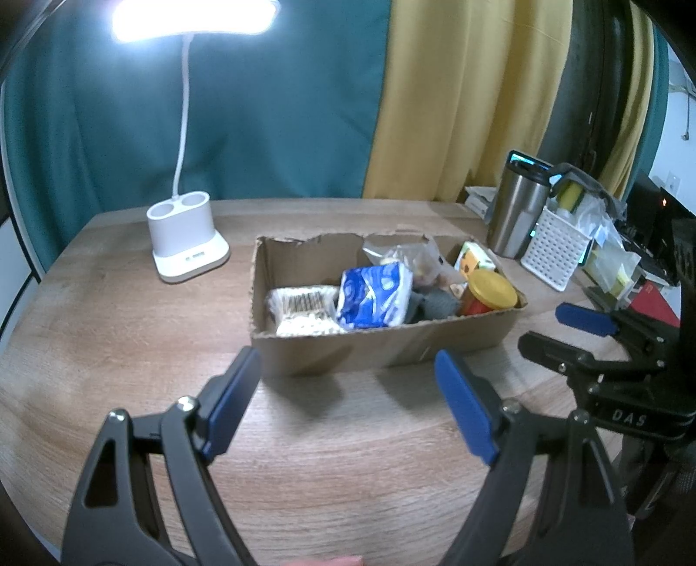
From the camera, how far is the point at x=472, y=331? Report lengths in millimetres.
Close to 218 millimetres.
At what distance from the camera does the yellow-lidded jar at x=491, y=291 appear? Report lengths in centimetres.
I'd say 23.2 centimetres.
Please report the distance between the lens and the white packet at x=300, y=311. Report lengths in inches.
8.5 inches from the camera.
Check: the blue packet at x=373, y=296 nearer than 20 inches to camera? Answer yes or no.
Yes
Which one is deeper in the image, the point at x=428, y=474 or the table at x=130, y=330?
The table at x=130, y=330 is further away.
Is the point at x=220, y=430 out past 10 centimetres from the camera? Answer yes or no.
No
